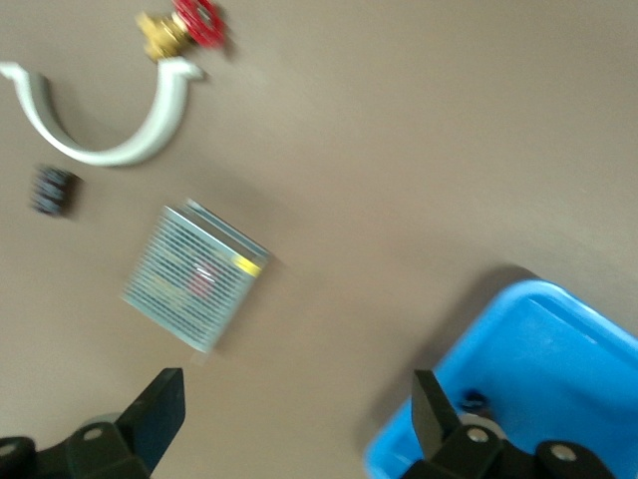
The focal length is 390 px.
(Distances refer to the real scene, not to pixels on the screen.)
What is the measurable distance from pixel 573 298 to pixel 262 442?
1.149 feet

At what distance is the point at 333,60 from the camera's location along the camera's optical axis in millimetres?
350

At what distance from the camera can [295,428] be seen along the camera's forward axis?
1.395ft

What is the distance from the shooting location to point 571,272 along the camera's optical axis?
0.352 metres

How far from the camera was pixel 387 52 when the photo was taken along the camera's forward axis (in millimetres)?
342

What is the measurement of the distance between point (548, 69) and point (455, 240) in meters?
0.165

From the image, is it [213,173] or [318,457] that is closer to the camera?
[213,173]

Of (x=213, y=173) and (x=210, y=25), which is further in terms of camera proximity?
(x=213, y=173)

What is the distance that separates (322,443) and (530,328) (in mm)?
249

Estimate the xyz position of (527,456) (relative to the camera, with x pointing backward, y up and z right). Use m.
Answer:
(-0.102, -0.057, 0.055)

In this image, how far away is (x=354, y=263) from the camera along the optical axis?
0.382m

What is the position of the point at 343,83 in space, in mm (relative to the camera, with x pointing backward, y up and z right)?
(-352, 147, 19)

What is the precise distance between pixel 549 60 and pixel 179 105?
1.100ft

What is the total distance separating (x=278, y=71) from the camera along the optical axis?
35.9 centimetres

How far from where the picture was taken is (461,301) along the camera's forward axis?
0.372 metres

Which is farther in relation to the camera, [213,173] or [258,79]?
[213,173]

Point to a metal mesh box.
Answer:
[194, 274]

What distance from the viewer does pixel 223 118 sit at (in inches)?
14.74
